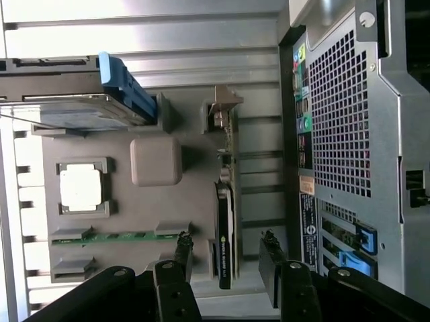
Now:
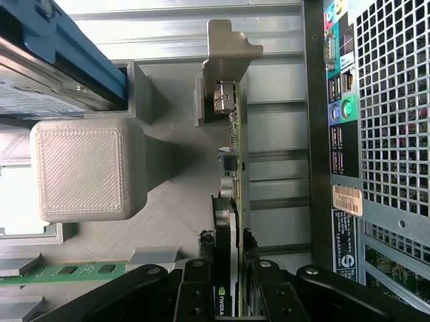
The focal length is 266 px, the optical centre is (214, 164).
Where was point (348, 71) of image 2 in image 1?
[306, 98]
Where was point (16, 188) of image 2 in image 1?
[77, 178]
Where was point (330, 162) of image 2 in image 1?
[298, 159]
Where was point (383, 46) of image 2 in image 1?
[321, 86]
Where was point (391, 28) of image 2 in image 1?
[324, 77]
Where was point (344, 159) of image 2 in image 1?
[306, 157]
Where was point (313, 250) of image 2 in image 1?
[287, 223]
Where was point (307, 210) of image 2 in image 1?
[282, 194]
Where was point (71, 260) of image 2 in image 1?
[113, 230]
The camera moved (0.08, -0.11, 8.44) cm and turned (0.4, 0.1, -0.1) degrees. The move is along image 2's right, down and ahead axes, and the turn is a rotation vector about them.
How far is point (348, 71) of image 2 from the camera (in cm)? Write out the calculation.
Same point in image 1: (306, 98)
Lens distortion: small
Corrected for the turn = (306, 98) rotated by (-0.4, -0.1, 0.1) degrees = (305, 100)
Shift in x = 305 - 348 = -43 px
Pixels from centre = 305 - 214 = 91 px
Depth = (focal length × move right - pixels from centre × move ahead) / shift = (266 × 0.08 - 91 × 8.44) / (-43) = (21.28 - 768.04) / (-43) = -746.76 / (-43) = 17.4 cm
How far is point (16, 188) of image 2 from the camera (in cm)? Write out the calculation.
Same point in image 1: (77, 178)
Lens distortion: small
Corrected for the turn = (77, 178) rotated by (-0.4, -0.1, 0.1) degrees = (76, 180)
Shift in x = 76 - 16 = 60 px
Pixels from centre = 76 - 214 = -138 px
Depth = (focal length × move right - pixels from centre × move ahead) / shift = (266 × 0.08 - (-138) × 8.44) / 60 = (21.28 - (-1164.72)) / 60 = 1186 / 60 = 19.8 cm
